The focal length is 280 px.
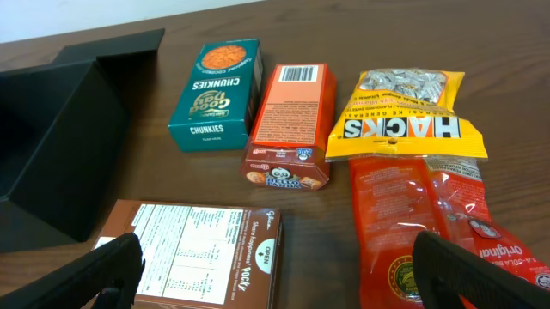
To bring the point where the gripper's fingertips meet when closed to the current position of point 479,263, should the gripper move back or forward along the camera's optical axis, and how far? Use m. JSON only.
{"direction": "back", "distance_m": 0.026}

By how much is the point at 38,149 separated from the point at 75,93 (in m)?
0.07

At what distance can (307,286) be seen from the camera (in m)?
0.20

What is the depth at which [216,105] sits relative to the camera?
0.28 meters

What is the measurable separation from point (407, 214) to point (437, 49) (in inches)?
10.78

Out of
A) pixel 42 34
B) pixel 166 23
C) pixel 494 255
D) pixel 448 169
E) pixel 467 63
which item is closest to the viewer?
pixel 494 255

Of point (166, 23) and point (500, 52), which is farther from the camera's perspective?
point (166, 23)

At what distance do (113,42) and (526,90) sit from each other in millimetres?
625

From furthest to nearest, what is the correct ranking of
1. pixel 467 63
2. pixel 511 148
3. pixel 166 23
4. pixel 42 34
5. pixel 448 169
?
pixel 42 34 → pixel 166 23 → pixel 467 63 → pixel 511 148 → pixel 448 169

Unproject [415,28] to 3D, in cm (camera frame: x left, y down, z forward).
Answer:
(-20.8, -18.1, 40.1)

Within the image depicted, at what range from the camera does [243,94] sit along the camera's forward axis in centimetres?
28.5

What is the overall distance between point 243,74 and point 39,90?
24.8 centimetres

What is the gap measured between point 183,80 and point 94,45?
0.840 feet

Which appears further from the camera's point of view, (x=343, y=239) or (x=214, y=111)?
(x=214, y=111)

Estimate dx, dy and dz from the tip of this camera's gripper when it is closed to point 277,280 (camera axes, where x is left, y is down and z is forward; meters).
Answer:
(-0.004, 0.062, 0.116)

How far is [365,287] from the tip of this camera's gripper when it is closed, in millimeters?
128

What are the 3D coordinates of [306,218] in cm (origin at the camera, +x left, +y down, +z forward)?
(-2.9, 5.6, 23.9)

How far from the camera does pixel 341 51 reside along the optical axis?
389 mm

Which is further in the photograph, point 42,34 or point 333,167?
point 42,34

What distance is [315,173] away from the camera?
23.5 centimetres

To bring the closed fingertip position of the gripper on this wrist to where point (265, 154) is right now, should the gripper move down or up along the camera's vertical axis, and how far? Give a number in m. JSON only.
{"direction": "up", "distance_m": 0.033}

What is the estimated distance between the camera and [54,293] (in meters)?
0.06

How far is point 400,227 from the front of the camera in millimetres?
194

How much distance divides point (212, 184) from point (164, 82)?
209 millimetres

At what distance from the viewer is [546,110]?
0.28m

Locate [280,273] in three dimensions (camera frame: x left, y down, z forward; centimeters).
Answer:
(-0.6, 9.2, 21.4)

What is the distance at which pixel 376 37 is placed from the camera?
1.314ft
